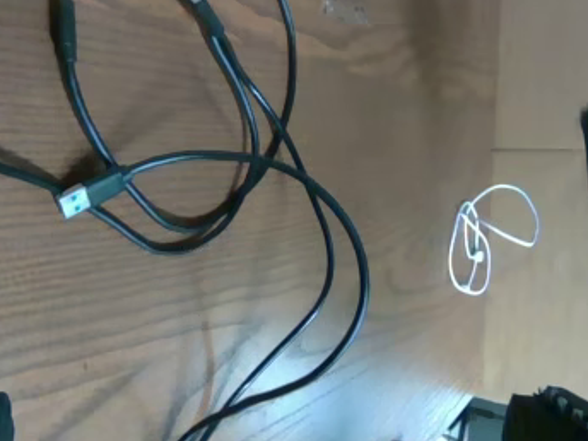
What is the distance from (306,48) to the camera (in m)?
0.40

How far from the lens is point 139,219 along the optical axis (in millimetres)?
280

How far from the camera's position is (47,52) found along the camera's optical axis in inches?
9.04

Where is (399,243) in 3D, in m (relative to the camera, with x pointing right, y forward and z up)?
(0.108, 0.584, -0.024)

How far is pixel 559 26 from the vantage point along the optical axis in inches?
32.12

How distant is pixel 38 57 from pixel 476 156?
68.9cm

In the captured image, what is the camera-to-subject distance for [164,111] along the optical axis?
0.952 feet

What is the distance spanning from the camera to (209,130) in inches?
12.61

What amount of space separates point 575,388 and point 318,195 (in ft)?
2.14

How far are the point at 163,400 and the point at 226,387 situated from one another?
0.06 meters

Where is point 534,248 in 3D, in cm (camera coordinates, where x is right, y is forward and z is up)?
(36.5, 86.9, -4.3)

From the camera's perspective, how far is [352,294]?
0.50 m

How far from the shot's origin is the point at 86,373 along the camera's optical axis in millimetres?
259

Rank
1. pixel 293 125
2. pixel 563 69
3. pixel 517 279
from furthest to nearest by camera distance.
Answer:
pixel 517 279, pixel 563 69, pixel 293 125

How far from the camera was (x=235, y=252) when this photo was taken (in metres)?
0.35

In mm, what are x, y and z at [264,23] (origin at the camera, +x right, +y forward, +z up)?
(-20, 358, 127)

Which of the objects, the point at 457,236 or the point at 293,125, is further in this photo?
the point at 457,236

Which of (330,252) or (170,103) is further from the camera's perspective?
(330,252)

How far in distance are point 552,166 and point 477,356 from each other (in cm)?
31.7

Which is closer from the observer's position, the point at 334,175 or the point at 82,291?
the point at 82,291

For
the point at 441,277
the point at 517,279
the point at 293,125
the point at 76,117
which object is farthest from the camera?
the point at 517,279

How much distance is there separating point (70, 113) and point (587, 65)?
77.8cm

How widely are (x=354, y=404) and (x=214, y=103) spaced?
12.79 inches
